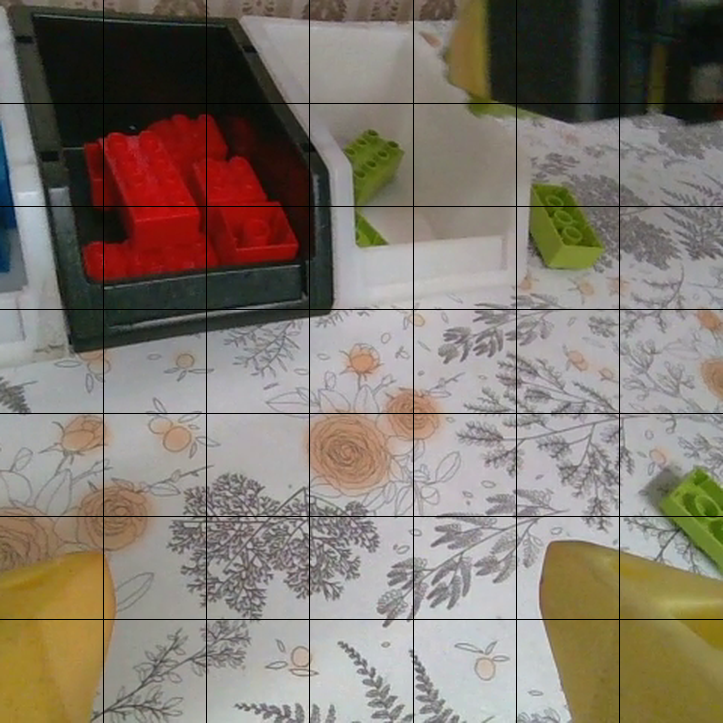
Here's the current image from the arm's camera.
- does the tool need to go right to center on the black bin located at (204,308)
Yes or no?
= No.
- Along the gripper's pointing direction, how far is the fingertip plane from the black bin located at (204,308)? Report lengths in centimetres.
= 17.6
